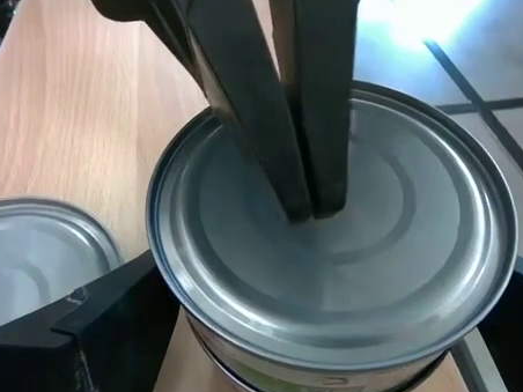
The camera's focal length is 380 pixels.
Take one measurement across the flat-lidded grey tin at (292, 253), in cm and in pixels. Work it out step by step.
Actual span ≈ 7.6 cm
Endpoints: (166, 277), (514, 213)
Span in pixels = √((514 − 166)² + (277 − 213)²) = 354 px
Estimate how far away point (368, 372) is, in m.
0.071
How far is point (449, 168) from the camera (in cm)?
9.0
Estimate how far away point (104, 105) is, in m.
0.214
